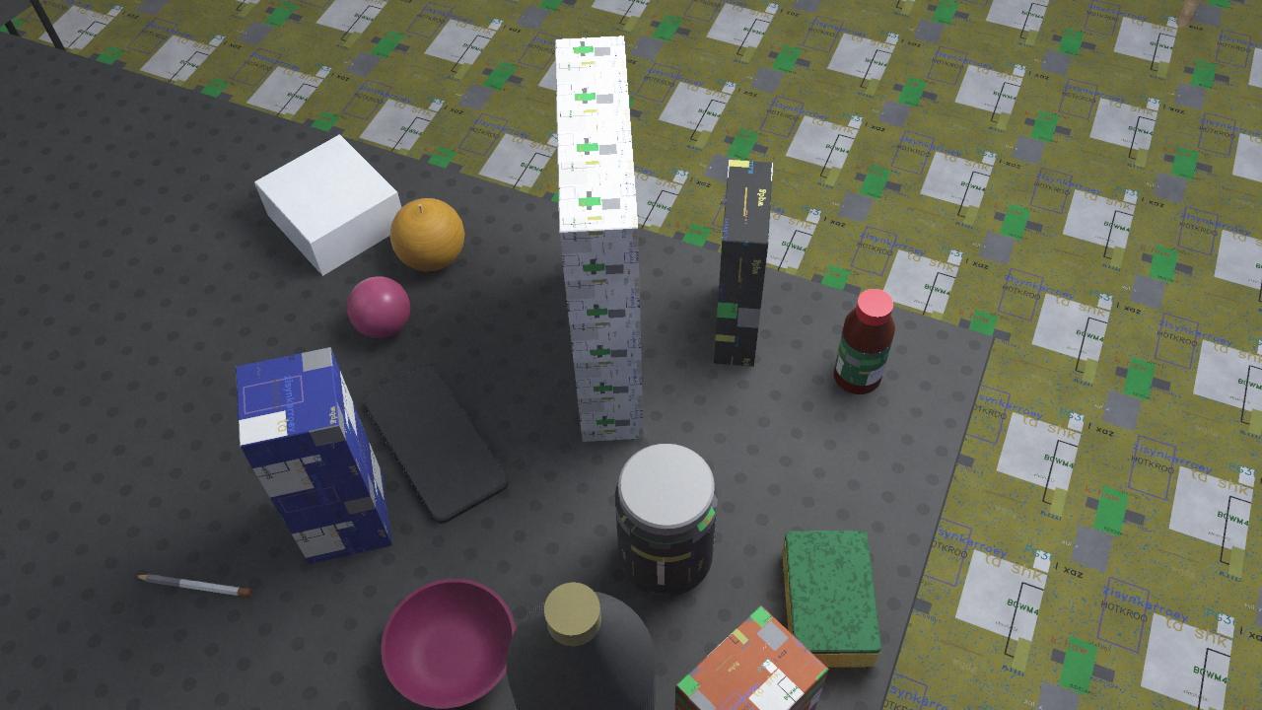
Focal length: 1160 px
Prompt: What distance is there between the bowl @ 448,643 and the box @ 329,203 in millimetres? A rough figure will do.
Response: 460 millimeters

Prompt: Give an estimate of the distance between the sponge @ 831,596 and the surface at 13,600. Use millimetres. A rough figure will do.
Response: 674 millimeters

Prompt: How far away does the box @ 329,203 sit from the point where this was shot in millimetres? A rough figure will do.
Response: 1140 millimeters

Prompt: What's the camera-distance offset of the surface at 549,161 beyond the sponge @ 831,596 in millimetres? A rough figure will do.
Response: 1319 millimeters

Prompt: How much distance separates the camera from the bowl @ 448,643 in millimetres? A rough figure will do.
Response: 930 millimeters

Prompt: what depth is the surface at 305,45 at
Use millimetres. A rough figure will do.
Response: 2436 millimeters

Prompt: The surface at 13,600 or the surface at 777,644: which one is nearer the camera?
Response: the surface at 777,644

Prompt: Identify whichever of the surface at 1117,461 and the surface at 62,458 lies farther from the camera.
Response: the surface at 1117,461

